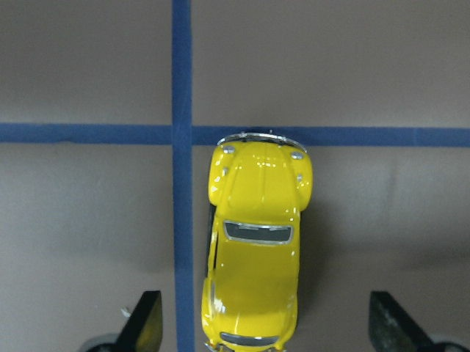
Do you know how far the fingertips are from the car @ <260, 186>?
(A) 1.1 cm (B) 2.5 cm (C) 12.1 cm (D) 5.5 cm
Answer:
(D)
